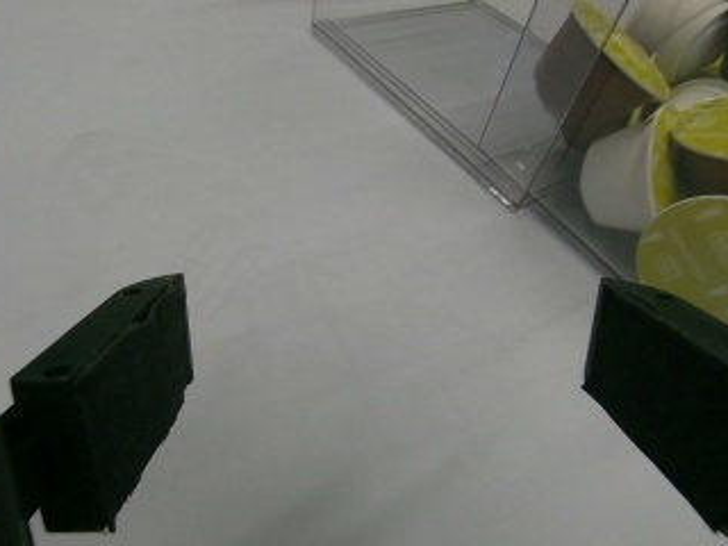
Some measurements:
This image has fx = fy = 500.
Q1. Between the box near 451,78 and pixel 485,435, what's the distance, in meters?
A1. 0.228 m.

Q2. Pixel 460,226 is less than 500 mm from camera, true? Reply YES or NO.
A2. YES.

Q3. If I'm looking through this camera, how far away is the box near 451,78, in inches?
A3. 12.2 in.

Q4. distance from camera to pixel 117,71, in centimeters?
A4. 25.6 cm.

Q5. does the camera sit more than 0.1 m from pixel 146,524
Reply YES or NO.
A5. YES.

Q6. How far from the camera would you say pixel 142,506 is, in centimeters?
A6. 13.1 cm.

